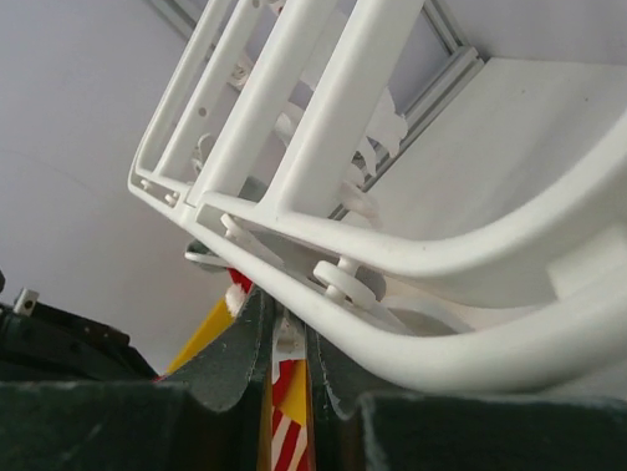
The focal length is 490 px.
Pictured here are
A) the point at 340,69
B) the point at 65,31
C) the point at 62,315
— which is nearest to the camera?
the point at 340,69

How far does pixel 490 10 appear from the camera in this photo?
0.71 meters

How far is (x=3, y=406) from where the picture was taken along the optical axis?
0.03 m

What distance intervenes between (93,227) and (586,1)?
2.319ft

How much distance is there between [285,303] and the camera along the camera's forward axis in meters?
0.12

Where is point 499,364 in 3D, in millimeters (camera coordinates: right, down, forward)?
(27, 18, 70)

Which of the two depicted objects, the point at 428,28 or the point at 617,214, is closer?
the point at 617,214

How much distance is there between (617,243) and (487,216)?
0.56 metres

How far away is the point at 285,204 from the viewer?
0.15 metres

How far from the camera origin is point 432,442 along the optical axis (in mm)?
32

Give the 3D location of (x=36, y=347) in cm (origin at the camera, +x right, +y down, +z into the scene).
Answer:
(-18.3, 7.3, 31.8)

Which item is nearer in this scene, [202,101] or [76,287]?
[202,101]

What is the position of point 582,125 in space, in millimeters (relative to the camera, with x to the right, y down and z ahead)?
(328, -135, 592)

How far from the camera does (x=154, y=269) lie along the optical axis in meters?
0.76

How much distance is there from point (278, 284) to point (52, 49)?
621 millimetres

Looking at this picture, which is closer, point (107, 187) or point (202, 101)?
point (202, 101)

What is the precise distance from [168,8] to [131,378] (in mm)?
464

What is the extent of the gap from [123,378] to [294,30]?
0.883 feet

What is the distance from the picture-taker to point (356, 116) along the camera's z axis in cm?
16.1

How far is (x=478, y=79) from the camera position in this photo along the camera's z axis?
0.79m

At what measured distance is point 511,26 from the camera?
0.70 meters

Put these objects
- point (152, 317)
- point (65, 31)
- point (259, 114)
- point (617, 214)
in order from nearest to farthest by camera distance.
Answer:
point (617, 214) → point (259, 114) → point (65, 31) → point (152, 317)
